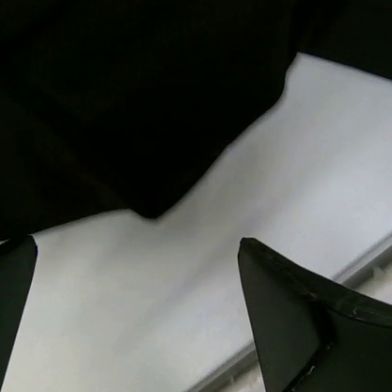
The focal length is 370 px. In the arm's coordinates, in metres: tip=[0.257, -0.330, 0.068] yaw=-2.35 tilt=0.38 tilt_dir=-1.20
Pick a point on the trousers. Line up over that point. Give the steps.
Trousers: pixel (90, 87)
Going straight down, the gripper lands at: (124, 195)
Error right in the image ≈ -0.012 m
Error up in the image ≈ 0.052 m
Image right, in the arm's axes = (cos(yaw), sin(yaw)) = (cos(-2.35), sin(-2.35)) = (-0.703, -0.711)
Image up, in the arm's axes = (-sin(yaw), cos(yaw)) = (0.711, -0.703)
Move = error right × image right + error up × image up = -0.012 × (-0.703, -0.711) + 0.052 × (0.711, -0.703) = (0.045, -0.028) m
New position = tip + move = (0.257, -0.330) + (0.045, -0.028) = (0.302, -0.358) m
Length of the move = √(0.045² + (-0.028)²) = 0.053 m
Already lined up (within 0.02 m)? 0.053 ≥ 0.02, so no
